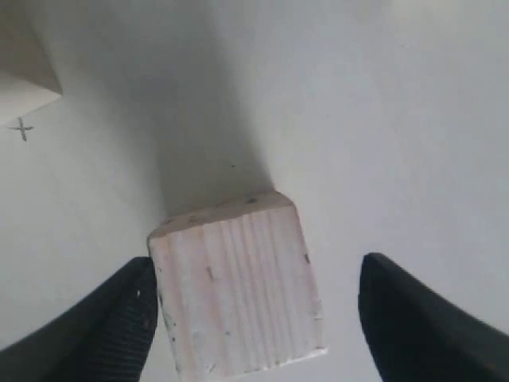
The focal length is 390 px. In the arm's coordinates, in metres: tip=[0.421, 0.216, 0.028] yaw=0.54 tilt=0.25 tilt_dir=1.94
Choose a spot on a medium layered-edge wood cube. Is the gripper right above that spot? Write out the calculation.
Medium layered-edge wood cube: pixel (238, 288)
Where the gripper would land: (258, 283)
Error right in the picture ~ -0.006 m
Error up in the picture ~ -0.001 m
Picture right, in the arm's axes = (cos(yaw), sin(yaw)) = (cos(0.54), sin(0.54)) = (0.858, 0.514)
Picture up, in the arm's axes = (-sin(yaw), cos(yaw)) = (-0.514, 0.858)
Move = error right * picture right + error up * picture up = -0.006 * (0.858, 0.514) + (-0.001) * (-0.514, 0.858) = (-0.005, -0.004) m
Target = tip + move = (0.421, 0.216) + (-0.005, -0.004) = (0.416, 0.212) m
Length of the move = sqrt((-0.005)**2 + (-0.004)**2) = 0.006 m
Lined up (within 0.02 m)? 0.006 < 0.02, so yes
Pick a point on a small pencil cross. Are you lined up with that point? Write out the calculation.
Small pencil cross: pixel (23, 128)
Where the gripper would land: (258, 283)
Error right in the picture ~ -0.095 m
Error up in the picture ~ 0.046 m
Picture right, in the arm's axes = (cos(yaw), sin(yaw)) = (cos(0.54), sin(0.54)) = (0.858, 0.514)
Picture up, in the arm's axes = (-sin(yaw), cos(yaw)) = (-0.514, 0.858)
Move = error right * picture right + error up * picture up = -0.095 * (0.858, 0.514) + 0.046 * (-0.514, 0.858) = (-0.105, -0.009) m
Target = tip + move = (0.421, 0.216) + (-0.105, -0.009) = (0.316, 0.207) m
Length of the move = sqrt((-0.105)**2 + (-0.009)**2) = 0.105 m
Lined up (within 0.02 m)? 0.105 >= 0.02, so no
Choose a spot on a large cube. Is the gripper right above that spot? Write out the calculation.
Large cube: pixel (25, 80)
Where the gripper would land: (258, 283)
Error right in the picture ~ -0.078 m
Error up in the picture ~ 0.062 m
Picture right, in the arm's axes = (cos(yaw), sin(yaw)) = (cos(0.54), sin(0.54)) = (0.858, 0.514)
Picture up, in the arm's axes = (-sin(yaw), cos(yaw)) = (-0.514, 0.858)
Move = error right * picture right + error up * picture up = -0.078 * (0.858, 0.514) + 0.062 * (-0.514, 0.858) = (-0.099, 0.013) m
Target = tip + move = (0.421, 0.216) + (-0.099, 0.013) = (0.322, 0.229) m
Length of the move = sqrt((-0.099)**2 + 0.013**2) = 0.100 m
Lined up (within 0.02 m)? 0.100 >= 0.02, so no
